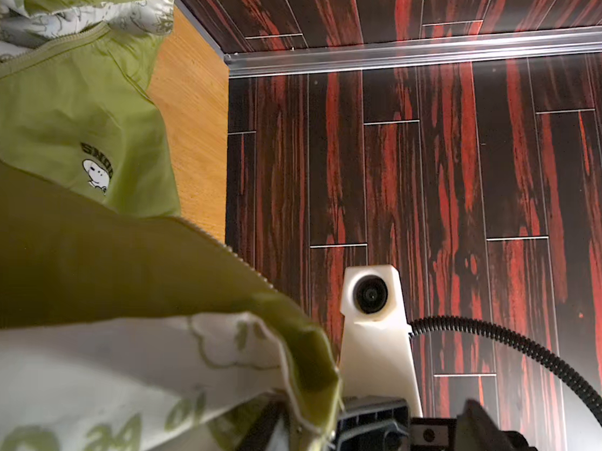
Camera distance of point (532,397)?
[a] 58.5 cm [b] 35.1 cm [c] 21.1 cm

[a]

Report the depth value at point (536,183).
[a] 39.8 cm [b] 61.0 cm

[b]

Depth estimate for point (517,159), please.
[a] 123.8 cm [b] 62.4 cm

[b]

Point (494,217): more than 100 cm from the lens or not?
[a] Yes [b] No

[b]

